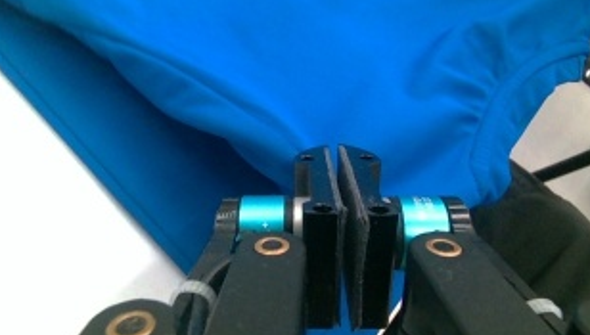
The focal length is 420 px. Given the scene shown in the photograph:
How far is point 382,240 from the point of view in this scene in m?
0.083

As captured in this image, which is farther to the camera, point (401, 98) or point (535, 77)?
point (535, 77)

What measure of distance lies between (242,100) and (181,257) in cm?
5.5

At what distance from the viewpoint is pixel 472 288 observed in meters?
0.063

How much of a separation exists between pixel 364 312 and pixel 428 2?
0.617 ft

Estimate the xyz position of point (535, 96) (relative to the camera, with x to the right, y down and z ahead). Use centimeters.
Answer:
(12.8, -3.8, 22.0)

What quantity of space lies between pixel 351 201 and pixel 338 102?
9.1 cm

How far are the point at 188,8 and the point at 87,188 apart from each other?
8.2cm

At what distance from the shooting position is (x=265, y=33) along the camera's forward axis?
0.582 feet

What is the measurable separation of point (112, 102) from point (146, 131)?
1.6cm

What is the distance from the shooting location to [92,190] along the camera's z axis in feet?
0.452

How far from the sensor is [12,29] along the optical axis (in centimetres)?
14.4

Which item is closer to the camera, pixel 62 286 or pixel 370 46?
pixel 62 286

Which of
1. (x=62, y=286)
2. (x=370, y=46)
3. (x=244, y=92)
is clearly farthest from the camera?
(x=370, y=46)

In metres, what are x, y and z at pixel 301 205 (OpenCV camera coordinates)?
(0.001, 0.008, 0.085)

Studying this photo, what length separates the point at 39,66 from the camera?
0.143m

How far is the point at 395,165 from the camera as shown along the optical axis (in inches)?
6.80

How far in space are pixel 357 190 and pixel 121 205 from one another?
81 millimetres

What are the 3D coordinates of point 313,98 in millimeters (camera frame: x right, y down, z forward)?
(8, -28, 173)

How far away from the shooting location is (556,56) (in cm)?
23.2

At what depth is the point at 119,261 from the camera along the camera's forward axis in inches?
5.20

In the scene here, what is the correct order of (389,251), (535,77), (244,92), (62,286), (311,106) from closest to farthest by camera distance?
(389,251), (62,286), (244,92), (311,106), (535,77)

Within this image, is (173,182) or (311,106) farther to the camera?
(311,106)
